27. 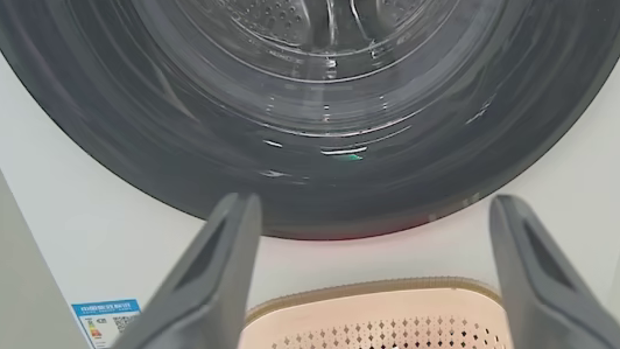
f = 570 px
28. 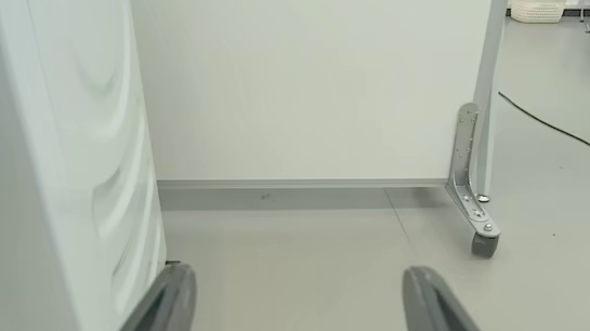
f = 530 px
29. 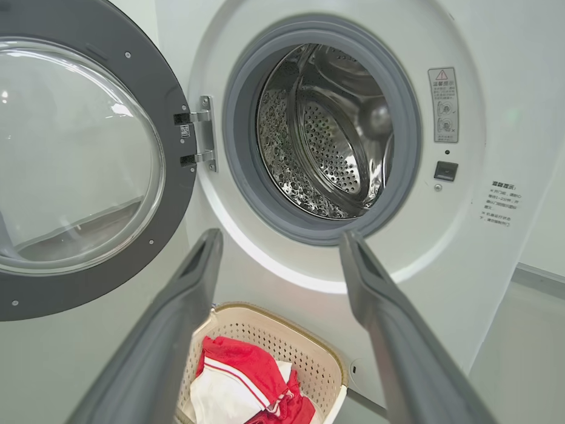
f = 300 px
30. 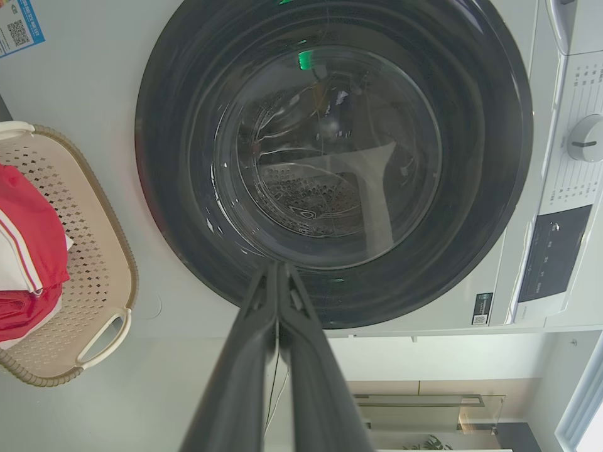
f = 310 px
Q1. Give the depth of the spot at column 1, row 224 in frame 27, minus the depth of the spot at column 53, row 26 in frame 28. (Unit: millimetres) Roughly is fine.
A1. 559 mm

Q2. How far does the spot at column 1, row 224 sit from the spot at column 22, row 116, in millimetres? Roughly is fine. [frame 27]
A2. 566 mm

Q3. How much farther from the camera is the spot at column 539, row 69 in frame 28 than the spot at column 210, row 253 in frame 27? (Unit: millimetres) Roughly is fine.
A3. 2112 mm

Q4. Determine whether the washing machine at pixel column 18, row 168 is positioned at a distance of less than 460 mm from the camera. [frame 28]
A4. Yep

